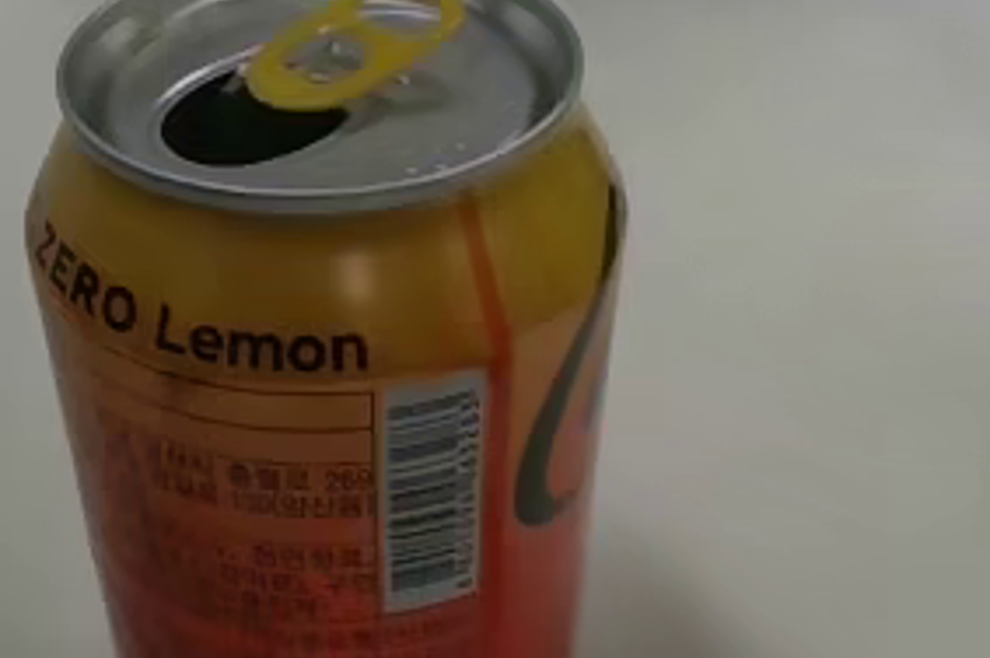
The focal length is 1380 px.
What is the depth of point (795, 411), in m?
0.282
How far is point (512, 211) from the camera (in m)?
0.131
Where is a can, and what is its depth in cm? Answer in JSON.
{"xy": [330, 327], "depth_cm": 12.7}
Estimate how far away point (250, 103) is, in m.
0.139
